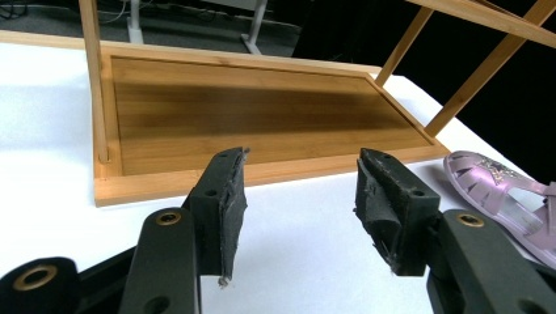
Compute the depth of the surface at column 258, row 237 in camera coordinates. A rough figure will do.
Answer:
Roughly 237 mm.
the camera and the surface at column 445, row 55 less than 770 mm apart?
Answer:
No.
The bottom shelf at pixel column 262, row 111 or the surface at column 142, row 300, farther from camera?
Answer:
The bottom shelf at pixel column 262, row 111 is deeper.
